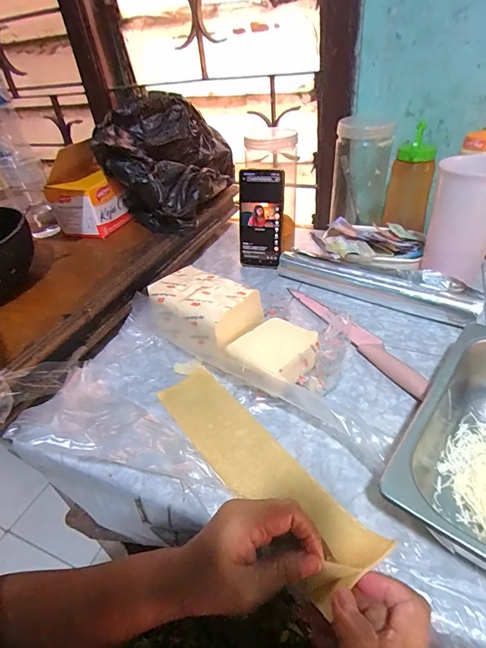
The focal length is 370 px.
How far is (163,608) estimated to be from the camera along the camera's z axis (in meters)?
0.263

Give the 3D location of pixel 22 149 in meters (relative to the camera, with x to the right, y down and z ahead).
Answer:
(-0.663, -0.525, 1.096)

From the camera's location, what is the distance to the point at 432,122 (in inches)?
23.84

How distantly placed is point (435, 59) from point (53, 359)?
692 millimetres

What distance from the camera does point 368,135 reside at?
0.596 meters

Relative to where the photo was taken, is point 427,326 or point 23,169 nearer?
point 427,326

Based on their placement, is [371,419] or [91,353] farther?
[91,353]

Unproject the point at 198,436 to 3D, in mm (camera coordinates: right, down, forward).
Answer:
(-48, 122, 395)

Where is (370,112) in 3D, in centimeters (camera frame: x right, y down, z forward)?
(21.7, -36.0, 62.3)

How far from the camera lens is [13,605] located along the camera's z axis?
0.946ft

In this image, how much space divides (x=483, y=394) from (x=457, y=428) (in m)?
0.061

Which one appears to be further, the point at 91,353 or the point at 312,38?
the point at 312,38

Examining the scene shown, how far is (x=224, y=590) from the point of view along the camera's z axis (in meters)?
0.246

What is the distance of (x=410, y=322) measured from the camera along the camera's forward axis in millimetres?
520

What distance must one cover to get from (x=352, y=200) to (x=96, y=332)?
517 millimetres

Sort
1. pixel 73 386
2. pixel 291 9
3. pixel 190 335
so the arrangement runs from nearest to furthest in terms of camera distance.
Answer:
pixel 73 386 < pixel 190 335 < pixel 291 9

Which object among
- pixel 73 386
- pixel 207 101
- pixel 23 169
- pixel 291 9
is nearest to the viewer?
pixel 73 386

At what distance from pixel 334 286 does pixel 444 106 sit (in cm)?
33.8

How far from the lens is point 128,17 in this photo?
754mm

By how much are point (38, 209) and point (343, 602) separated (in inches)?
29.21

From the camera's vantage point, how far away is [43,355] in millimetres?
417

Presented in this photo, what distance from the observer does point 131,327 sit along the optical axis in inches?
20.29

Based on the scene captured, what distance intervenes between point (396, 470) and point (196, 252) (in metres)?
0.530
